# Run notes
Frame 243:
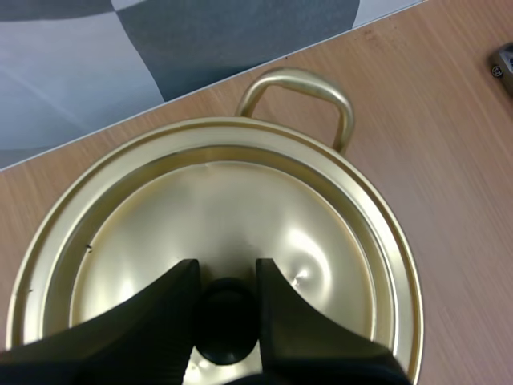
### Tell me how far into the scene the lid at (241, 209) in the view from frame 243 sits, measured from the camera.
6 in.

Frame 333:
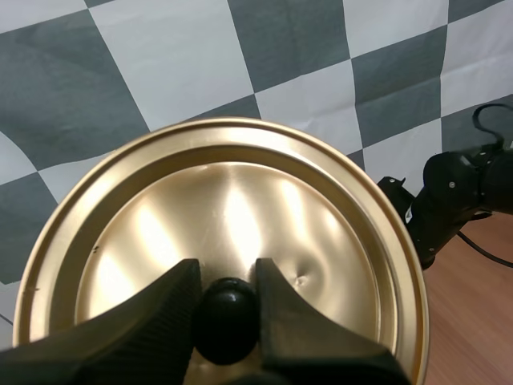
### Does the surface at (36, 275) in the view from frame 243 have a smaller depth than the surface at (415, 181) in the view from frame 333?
Yes.

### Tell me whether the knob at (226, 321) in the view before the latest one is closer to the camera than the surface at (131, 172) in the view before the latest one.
Yes.

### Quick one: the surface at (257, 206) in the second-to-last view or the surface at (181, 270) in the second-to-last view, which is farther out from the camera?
The surface at (257, 206) in the second-to-last view.

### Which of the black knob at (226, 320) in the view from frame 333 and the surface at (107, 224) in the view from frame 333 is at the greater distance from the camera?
The surface at (107, 224) in the view from frame 333.

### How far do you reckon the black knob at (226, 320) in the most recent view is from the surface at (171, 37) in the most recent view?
15 in.

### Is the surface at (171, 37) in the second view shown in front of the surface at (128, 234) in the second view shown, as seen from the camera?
No.

